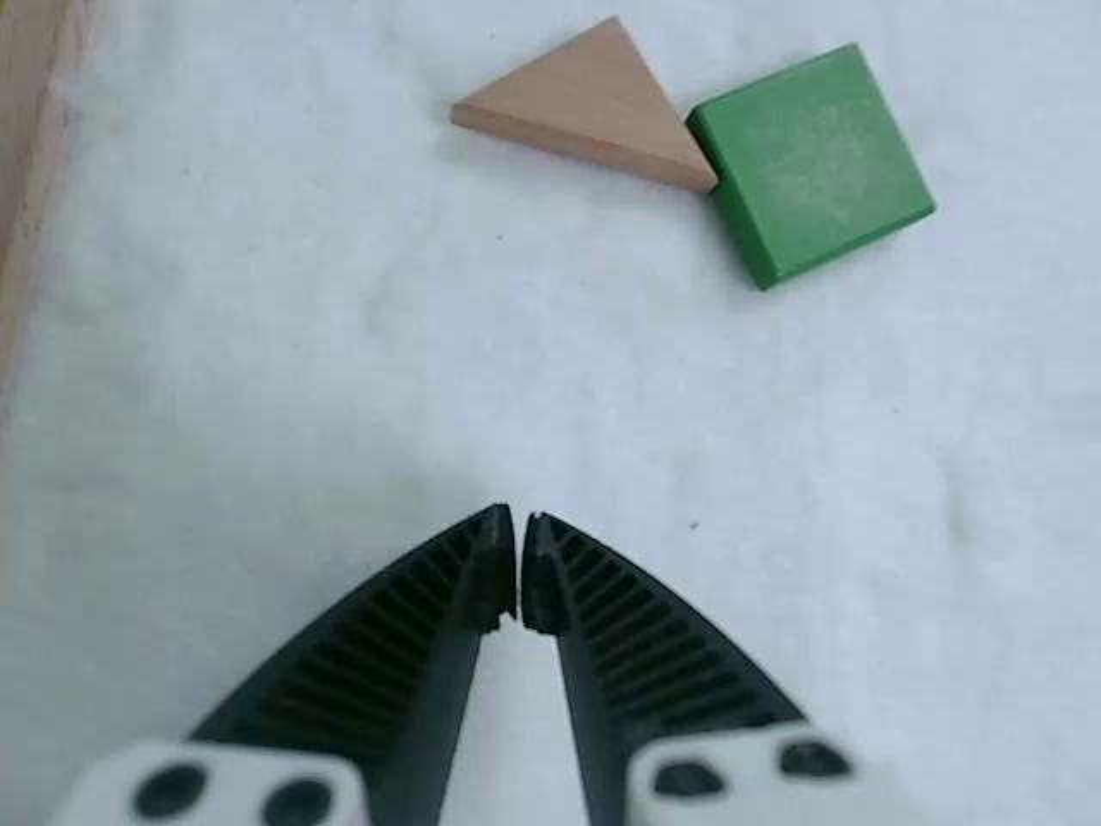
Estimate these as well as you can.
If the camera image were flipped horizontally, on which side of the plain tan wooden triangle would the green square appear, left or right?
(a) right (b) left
(b)
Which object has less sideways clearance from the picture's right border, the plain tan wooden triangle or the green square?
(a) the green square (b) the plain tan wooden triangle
(a)
